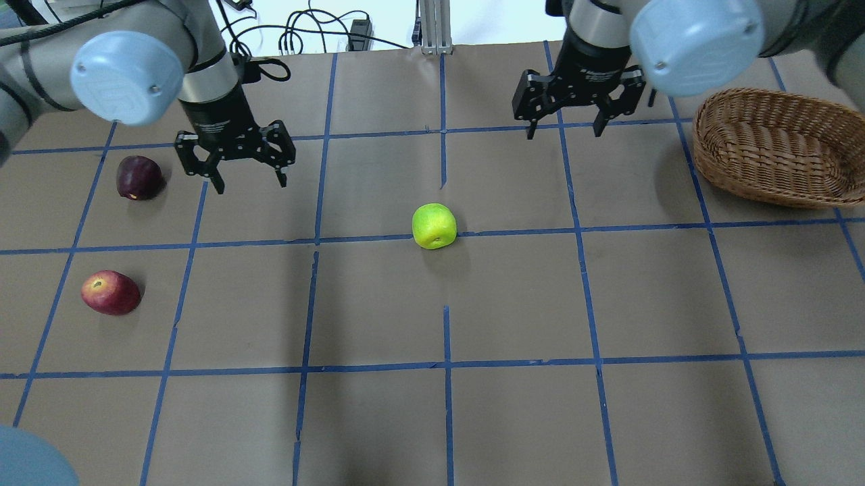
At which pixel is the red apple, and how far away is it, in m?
(107, 291), 0.802 m
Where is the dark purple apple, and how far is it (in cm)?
(138, 177), 90.4 cm
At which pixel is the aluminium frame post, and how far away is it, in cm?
(435, 14), 96.7 cm
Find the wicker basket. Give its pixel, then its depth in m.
(786, 149), 0.901 m
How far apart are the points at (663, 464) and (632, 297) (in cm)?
26.1
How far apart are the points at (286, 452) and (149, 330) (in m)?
0.34
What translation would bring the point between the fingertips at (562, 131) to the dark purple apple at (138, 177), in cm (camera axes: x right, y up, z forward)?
-74.2, -2.7, 26.3
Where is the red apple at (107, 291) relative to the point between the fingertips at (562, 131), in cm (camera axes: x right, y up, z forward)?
-73.0, -23.5, 16.1
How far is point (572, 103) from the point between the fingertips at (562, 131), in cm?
7.0
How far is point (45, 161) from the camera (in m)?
1.01
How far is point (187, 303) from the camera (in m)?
0.86
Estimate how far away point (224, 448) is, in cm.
74.8
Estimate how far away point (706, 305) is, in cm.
80.3
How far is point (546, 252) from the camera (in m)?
0.86
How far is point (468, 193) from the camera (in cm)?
91.4
